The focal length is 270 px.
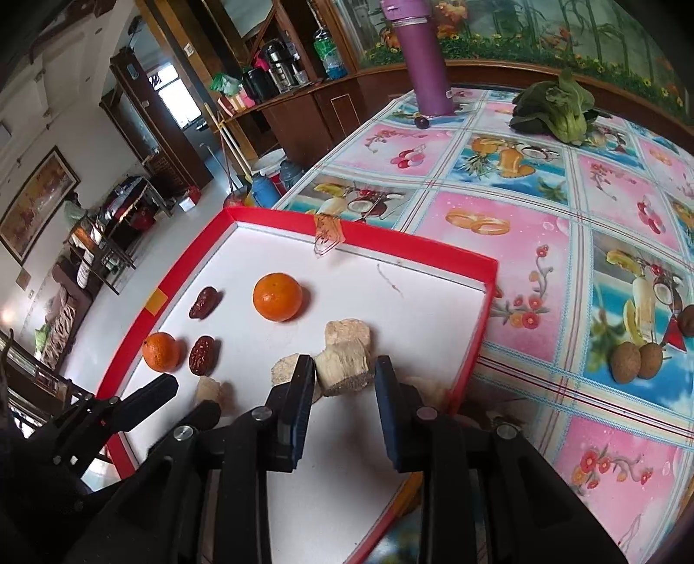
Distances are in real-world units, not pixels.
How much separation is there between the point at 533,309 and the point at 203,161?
4.224m

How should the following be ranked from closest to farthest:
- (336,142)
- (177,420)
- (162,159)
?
(177,420)
(336,142)
(162,159)

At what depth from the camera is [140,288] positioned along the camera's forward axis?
207.2 centimetres

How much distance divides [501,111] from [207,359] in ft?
1.647

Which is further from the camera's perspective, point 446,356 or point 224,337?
point 224,337

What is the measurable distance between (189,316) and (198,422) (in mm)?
129

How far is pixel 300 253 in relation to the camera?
21.7 centimetres

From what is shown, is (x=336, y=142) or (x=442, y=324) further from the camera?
(x=336, y=142)

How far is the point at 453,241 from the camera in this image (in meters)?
0.186

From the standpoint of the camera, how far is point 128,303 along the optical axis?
2032 mm

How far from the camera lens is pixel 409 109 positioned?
1.202 feet

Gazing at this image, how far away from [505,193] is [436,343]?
157 millimetres

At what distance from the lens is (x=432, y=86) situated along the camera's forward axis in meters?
0.300

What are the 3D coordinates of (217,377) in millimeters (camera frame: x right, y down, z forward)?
(-91, 60, 170)

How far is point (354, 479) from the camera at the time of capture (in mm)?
112

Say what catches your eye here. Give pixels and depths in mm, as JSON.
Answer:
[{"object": "fruit-print cloth", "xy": [542, 209], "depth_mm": 171}]

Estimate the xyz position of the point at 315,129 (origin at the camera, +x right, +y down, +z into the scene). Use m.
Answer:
(-0.154, -0.889, 1.254)

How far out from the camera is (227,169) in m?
1.924
